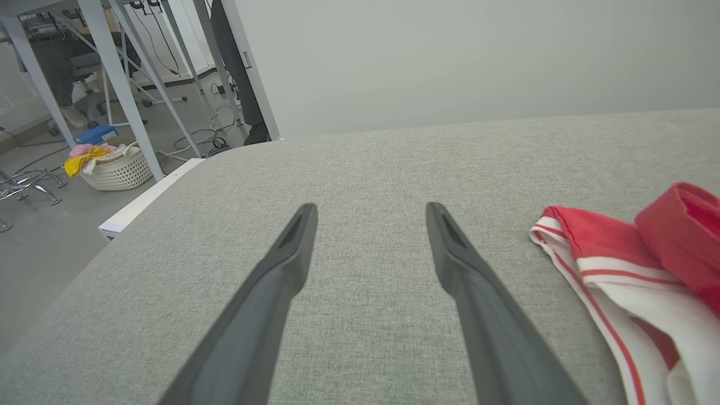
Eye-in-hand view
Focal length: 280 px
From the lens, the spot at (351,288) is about 19.9 cm away.
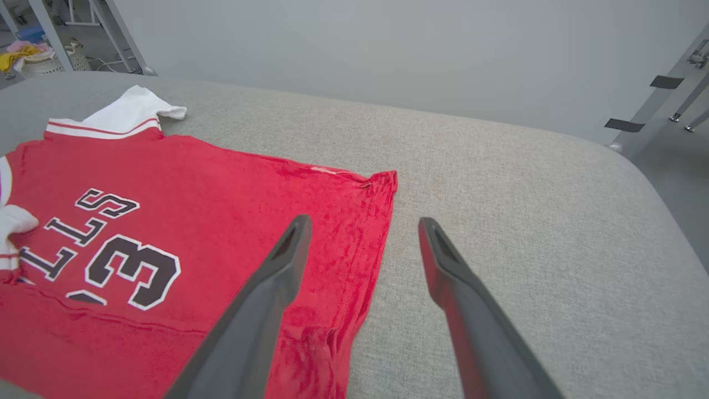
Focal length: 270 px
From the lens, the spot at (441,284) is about 8.1 cm away.
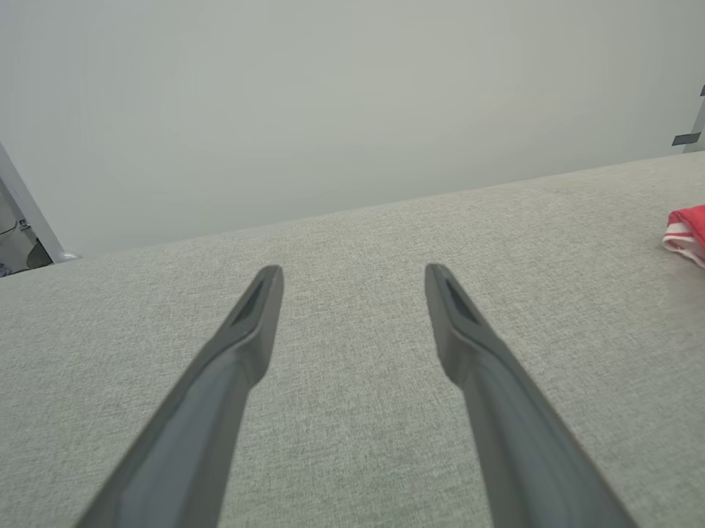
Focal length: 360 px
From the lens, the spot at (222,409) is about 6.6 cm away.
